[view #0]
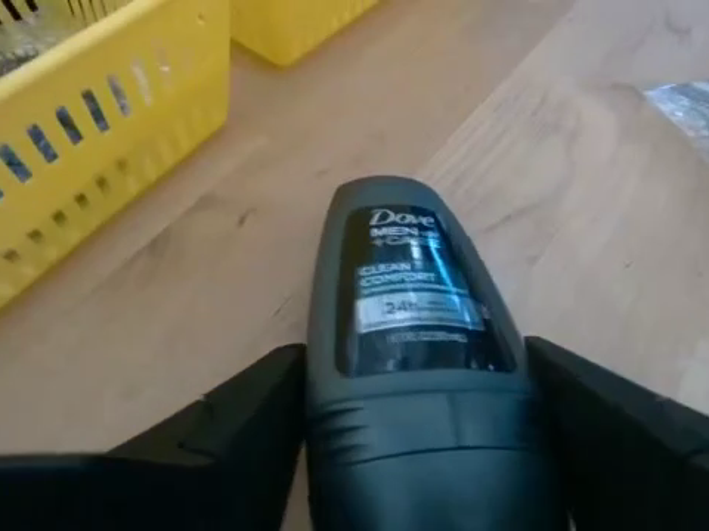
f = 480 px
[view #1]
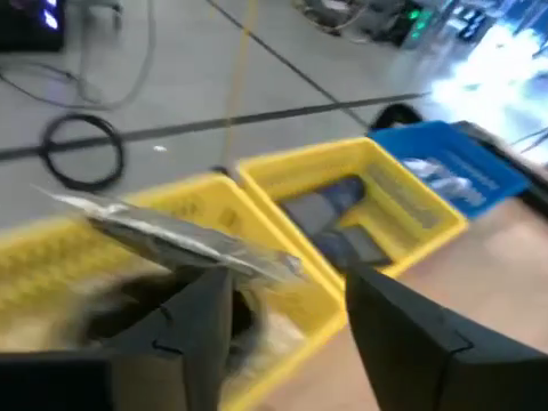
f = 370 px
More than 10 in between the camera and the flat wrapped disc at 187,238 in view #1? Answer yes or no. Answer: no
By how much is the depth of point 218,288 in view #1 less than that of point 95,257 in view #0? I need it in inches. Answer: 2.2 in
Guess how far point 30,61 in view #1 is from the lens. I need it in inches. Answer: approximately 69.4 in
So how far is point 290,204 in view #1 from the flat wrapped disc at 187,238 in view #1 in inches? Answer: approximately 5.0 in
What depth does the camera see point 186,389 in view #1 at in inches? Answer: approximately 2.4 in
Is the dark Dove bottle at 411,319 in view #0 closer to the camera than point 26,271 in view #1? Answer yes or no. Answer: yes
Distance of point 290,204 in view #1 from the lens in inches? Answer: approximately 11.6 in
